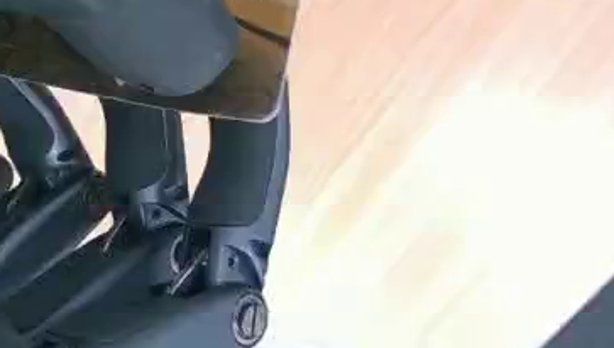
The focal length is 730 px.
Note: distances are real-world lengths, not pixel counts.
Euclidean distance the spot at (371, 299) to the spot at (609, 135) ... 16 cm
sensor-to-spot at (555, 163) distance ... 43 cm
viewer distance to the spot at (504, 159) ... 41 cm
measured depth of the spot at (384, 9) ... 30 cm
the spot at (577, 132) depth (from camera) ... 42 cm
